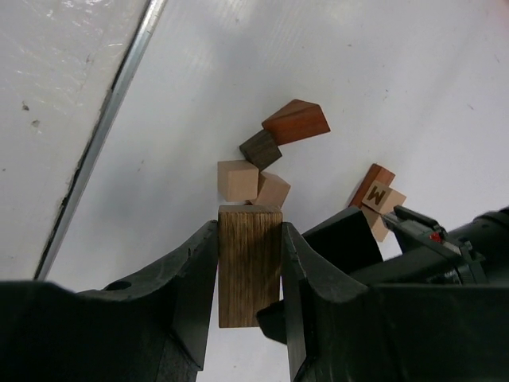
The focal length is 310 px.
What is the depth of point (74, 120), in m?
0.233
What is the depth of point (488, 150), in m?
0.463
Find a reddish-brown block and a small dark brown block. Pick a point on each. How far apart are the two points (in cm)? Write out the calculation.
Reddish-brown block: at (301, 119), depth ≈ 28.6 cm
Small dark brown block: at (260, 150), depth ≈ 29.4 cm
Gap in the image plane ≈ 4.6 cm
Depth gap = 29.4 − 28.6 = 0.8 cm
Total distance = √(gap in the image plane² + depth gap²) = √(4.6² + 0.8²) = 4.7 cm
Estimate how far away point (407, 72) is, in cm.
34.8
